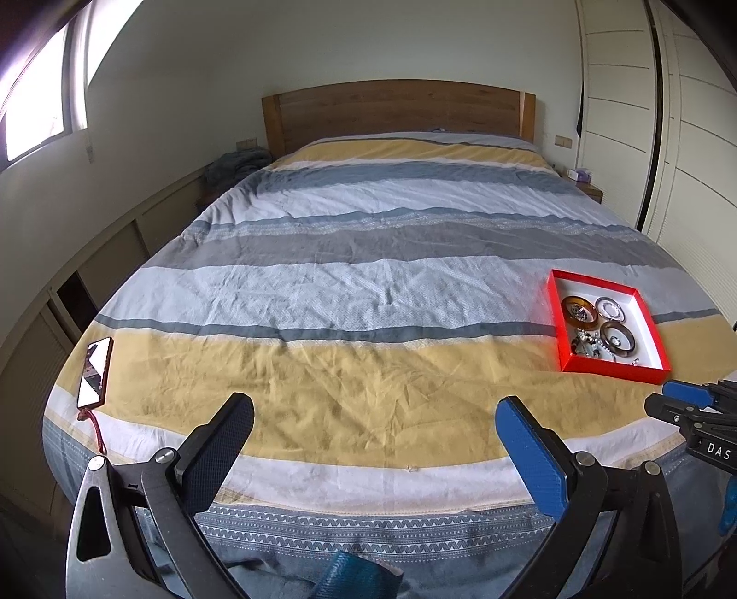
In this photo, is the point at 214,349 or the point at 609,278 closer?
the point at 214,349

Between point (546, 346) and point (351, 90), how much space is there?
184.1 cm

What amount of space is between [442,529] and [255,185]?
4.305 feet

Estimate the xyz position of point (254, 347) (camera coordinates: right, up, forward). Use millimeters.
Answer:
(-168, -47, 369)

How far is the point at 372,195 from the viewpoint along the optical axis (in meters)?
0.83

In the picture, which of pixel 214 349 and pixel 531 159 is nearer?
pixel 214 349

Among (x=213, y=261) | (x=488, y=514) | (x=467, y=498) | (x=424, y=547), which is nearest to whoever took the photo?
(x=424, y=547)

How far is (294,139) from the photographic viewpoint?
1.60 meters

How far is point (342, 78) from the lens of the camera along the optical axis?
134.3 centimetres

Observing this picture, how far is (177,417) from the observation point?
10.93 inches

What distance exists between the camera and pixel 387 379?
329 millimetres

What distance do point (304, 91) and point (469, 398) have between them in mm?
1966

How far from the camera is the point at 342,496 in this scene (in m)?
0.23

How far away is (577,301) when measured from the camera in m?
0.41

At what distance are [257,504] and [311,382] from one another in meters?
0.16

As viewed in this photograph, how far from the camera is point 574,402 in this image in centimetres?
26.8

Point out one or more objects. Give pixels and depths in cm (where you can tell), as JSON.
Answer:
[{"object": "wide bed", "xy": [369, 286], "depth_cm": 46.9}, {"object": "phone", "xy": [96, 371]}]

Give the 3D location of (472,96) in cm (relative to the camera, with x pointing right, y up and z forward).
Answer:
(63.9, 141.8, 137.6)
